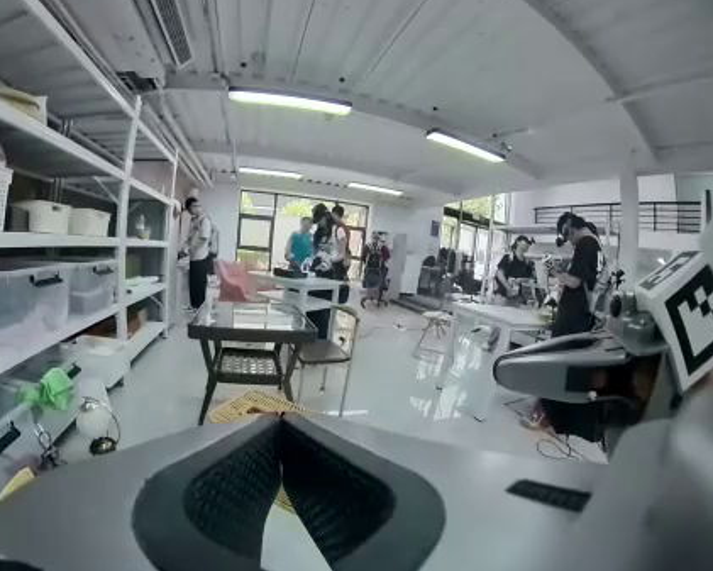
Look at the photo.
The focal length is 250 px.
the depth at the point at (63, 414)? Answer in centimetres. 56.0 centimetres.
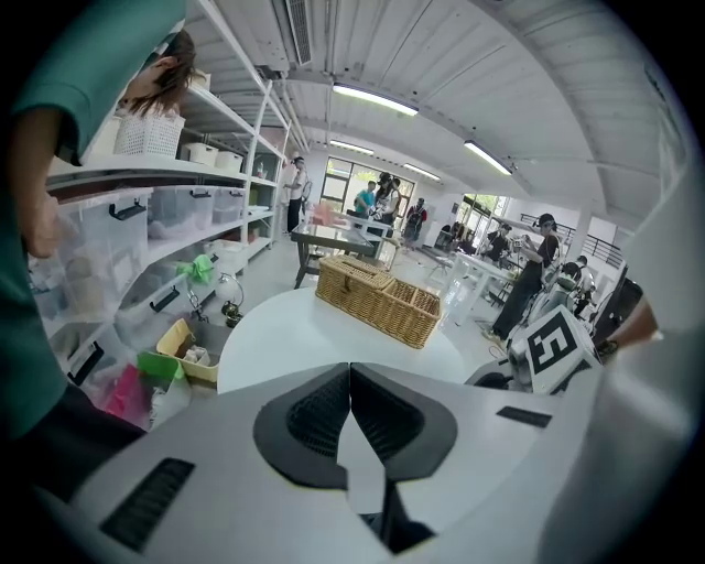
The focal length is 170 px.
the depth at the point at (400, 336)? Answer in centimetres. 35.2 centimetres.
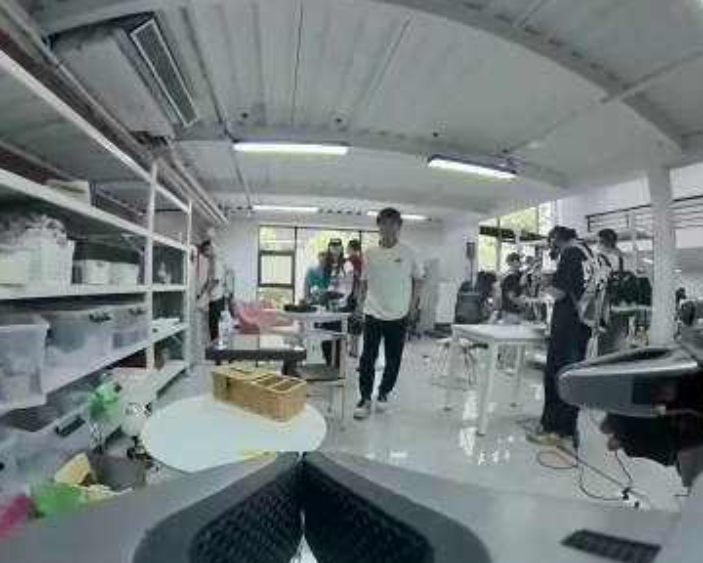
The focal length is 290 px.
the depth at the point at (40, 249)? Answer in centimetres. 83.8 centimetres.
